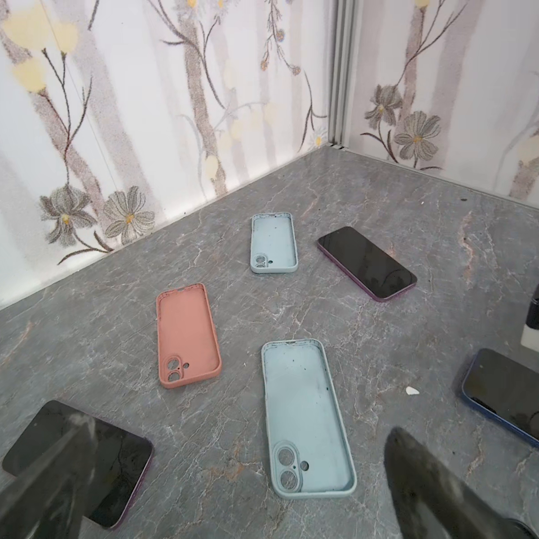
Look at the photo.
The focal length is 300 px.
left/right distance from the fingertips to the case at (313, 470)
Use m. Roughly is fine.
Right: 0.07 metres
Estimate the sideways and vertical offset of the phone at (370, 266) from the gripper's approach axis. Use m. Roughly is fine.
Right: 0.20 metres, then down: 0.11 metres
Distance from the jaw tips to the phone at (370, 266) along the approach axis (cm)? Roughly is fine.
33 centimetres
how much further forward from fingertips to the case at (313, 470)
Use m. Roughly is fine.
0.11 metres
